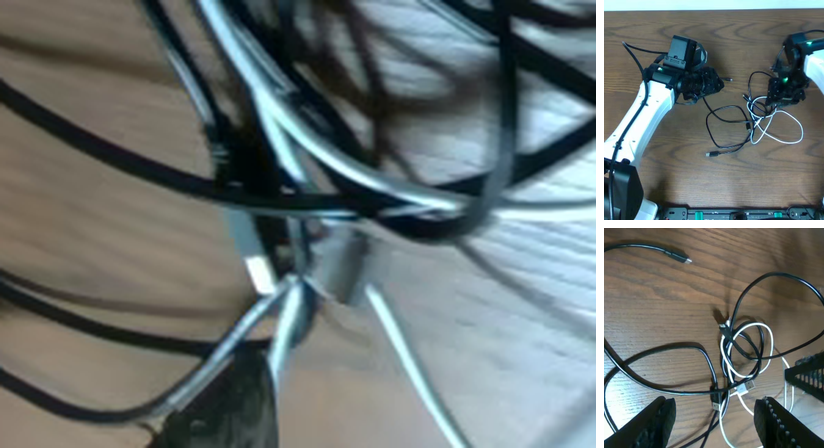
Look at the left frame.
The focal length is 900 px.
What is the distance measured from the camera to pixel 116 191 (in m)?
0.23

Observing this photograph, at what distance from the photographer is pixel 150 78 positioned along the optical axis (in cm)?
19.5

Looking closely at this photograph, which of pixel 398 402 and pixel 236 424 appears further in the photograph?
pixel 398 402

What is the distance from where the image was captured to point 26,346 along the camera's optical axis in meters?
0.31

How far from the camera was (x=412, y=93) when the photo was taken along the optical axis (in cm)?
16.4

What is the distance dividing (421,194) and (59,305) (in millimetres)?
151

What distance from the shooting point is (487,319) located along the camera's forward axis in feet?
0.65

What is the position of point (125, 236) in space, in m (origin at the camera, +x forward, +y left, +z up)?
(0.240, 0.042, -0.002)

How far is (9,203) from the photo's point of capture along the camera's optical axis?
0.25 meters

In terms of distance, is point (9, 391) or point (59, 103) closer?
point (59, 103)

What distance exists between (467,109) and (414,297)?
0.06 meters

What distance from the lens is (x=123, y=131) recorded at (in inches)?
8.30

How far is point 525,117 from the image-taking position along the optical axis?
0.510 ft

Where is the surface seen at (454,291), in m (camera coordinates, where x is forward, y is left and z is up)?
(0.197, -0.035, -0.015)

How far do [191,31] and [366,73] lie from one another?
3.7 cm

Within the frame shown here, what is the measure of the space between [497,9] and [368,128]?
0.04 m

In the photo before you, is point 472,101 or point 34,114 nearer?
point 472,101

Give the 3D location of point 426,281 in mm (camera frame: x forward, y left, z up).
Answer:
(199, -29, -12)

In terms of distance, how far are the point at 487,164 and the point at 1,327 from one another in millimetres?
194

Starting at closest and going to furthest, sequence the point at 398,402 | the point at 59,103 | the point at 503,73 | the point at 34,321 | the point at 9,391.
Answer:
the point at 503,73 → the point at 59,103 → the point at 398,402 → the point at 34,321 → the point at 9,391

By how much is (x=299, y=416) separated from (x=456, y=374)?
0.200 ft

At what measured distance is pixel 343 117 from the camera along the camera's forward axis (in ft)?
0.57

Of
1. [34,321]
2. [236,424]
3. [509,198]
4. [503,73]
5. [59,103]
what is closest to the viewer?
[236,424]
